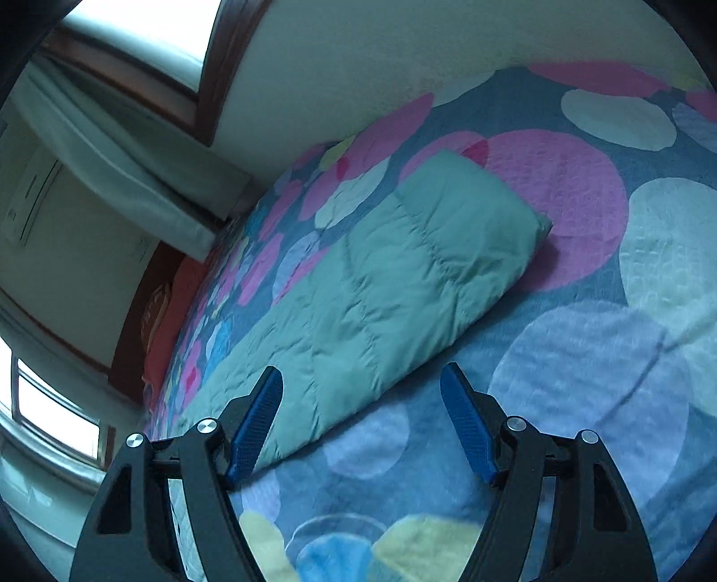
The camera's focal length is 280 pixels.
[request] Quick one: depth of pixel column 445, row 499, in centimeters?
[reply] Pixel column 445, row 499 sits about 9 cm away.
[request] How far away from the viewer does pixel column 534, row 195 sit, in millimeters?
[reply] Approximately 130 mm.
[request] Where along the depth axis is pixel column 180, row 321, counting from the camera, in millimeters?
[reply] Approximately 1161 mm.
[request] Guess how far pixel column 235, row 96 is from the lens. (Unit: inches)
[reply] Roughly 16 in from the viewpoint.
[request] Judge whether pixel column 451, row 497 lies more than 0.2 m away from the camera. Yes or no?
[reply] No.
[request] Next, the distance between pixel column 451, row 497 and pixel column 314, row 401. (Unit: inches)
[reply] The distance is about 4 in.
